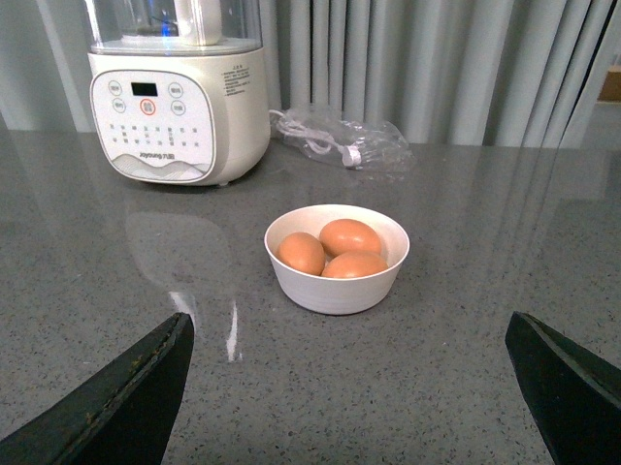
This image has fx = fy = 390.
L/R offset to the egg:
Right by 0.026 m.
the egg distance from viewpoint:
0.342 m.
